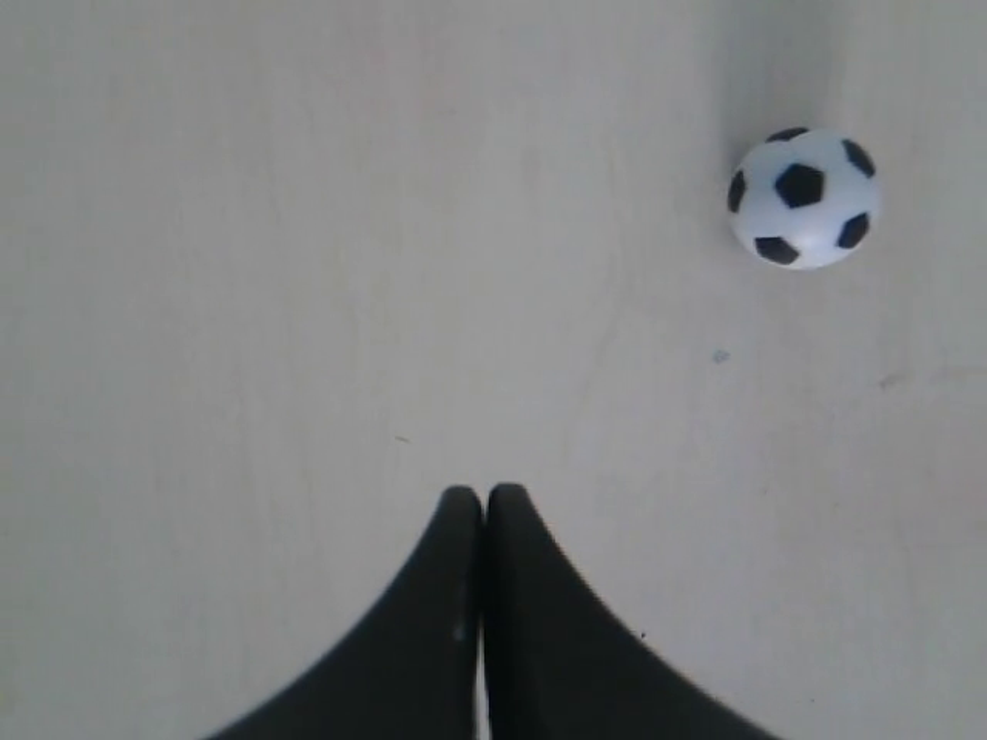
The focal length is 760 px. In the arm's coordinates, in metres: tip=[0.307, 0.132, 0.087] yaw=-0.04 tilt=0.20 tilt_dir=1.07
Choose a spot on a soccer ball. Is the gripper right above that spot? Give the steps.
Soccer ball: at (804, 199)
Spot straight below the gripper: (453, 392)
Error right in the image ~ 0.080 m
Error up in the image ~ 0.054 m
Image right, in the arm's axes = (cos(yaw), sin(yaw)) = (cos(-0.04), sin(-0.04)) = (0.999, -0.040)
Image up, in the arm's axes = (-sin(yaw), cos(yaw)) = (0.040, 0.999)
Move = error right * image right + error up * image up = 0.080 * (0.999, -0.040) + 0.054 * (0.040, 0.999) = (0.082, 0.051) m
Target = tip + move = (0.307, 0.132) + (0.082, 0.051) = (0.389, 0.183) m
Distance to move = sqrt(0.082**2 + 0.051**2) = 0.097 m
Lined up (within 0.02 m)? 0.097 >= 0.02, so no
